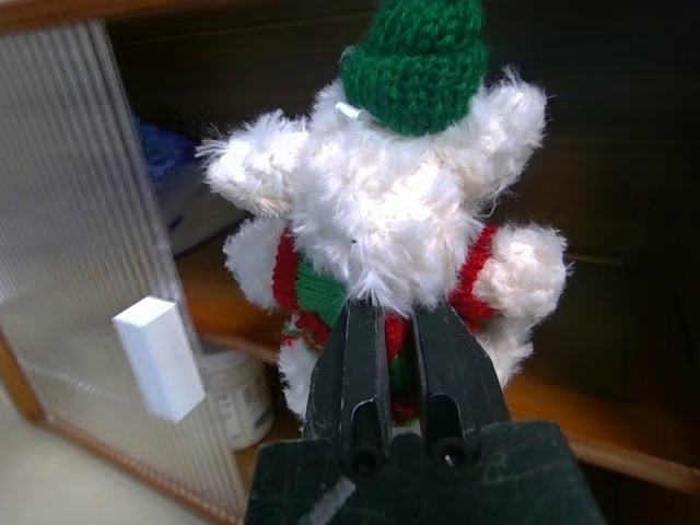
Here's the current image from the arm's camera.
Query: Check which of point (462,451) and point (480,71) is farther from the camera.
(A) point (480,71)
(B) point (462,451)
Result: A
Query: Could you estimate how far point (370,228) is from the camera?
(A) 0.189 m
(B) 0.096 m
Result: B
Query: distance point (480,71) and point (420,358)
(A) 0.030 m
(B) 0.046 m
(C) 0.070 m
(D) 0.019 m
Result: C
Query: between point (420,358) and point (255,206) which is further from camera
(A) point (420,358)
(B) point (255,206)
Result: B
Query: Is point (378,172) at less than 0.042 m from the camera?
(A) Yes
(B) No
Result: B
